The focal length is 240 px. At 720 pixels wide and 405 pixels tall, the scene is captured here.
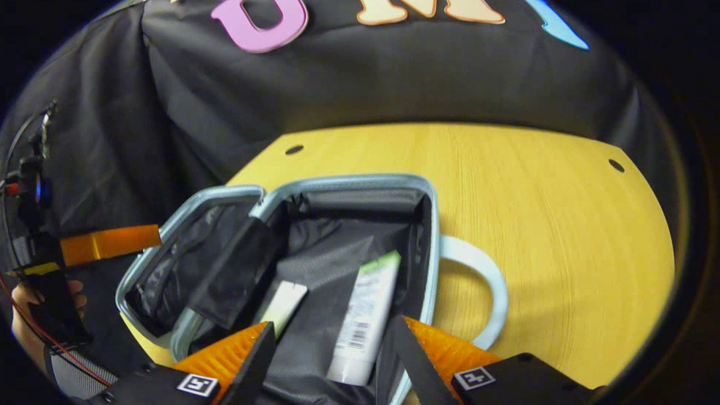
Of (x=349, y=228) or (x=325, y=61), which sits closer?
(x=349, y=228)

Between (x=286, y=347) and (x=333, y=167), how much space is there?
1.300 feet

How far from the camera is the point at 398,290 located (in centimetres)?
25.5

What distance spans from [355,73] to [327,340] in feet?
2.010

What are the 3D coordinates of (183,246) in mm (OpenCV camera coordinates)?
(-334, 88, 345)

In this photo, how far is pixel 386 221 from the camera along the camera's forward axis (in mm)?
341

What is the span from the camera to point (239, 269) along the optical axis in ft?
0.868

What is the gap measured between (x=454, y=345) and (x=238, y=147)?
2.716 feet

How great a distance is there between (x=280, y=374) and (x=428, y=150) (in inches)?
20.30

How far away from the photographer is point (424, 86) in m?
0.499

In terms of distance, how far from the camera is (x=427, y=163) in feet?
1.471

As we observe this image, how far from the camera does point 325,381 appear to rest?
6.96 inches

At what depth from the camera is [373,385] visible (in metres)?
0.167

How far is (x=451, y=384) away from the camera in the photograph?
0.060 m

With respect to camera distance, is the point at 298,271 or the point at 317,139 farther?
the point at 317,139

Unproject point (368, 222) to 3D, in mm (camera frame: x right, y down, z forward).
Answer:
(13, 34, 351)

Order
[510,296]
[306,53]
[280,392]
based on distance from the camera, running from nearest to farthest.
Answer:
1. [280,392]
2. [510,296]
3. [306,53]

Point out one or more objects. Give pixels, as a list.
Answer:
- yellow wood bench (560, 232)
